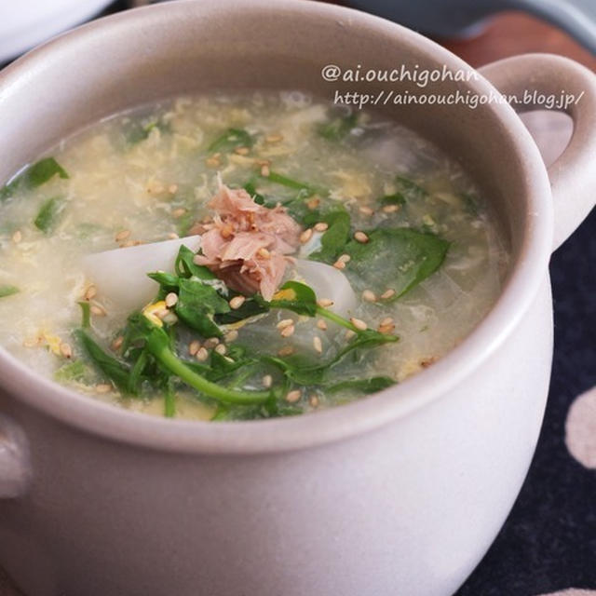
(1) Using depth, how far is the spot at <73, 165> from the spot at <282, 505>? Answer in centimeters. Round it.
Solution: 11 centimetres
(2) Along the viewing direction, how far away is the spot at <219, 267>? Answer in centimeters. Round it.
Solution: 32 centimetres
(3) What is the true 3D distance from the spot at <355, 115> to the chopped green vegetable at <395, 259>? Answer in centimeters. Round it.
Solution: 5 centimetres
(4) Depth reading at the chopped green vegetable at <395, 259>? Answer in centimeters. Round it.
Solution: 34 centimetres
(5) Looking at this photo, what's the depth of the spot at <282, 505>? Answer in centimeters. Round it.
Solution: 28 centimetres
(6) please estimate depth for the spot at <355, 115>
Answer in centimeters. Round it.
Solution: 37 centimetres
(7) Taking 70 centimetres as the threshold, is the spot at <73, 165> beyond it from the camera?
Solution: no
